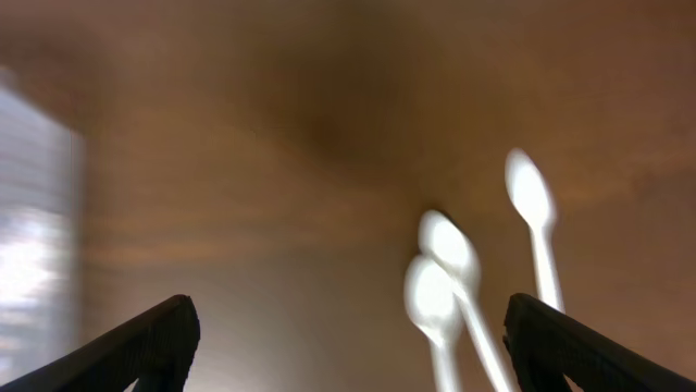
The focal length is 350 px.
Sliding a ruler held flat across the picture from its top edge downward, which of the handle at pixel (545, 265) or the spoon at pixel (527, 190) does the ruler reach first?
The spoon

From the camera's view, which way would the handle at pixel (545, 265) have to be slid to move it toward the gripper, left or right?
Left

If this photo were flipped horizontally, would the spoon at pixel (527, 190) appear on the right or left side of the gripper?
Left

